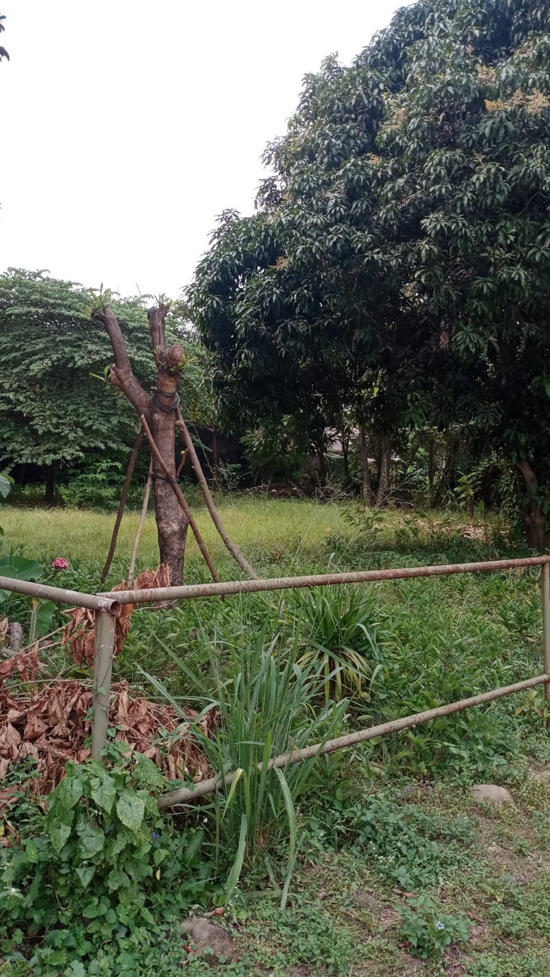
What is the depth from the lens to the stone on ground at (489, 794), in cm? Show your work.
Edges: (471, 794), (510, 794)
Real span parallel to the image plane ≈ 14.8 cm
Apparent span = 510 − 471 = 39 px
Focal length ≈ 720 px
Distance = focal length × real span / apparent span = 720 × 14.8 / 39 = 273.2 cm
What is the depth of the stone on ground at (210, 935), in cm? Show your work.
Edges: (180, 932), (233, 941)
Real span parallel to the image plane ≈ 13.5 cm
Apparent span = √((233 − 180)² + (941 − 932)²) = 54 px
Distance = focal length × real span / apparent span = 720 × 13.5 / 54 = 180.0 cm
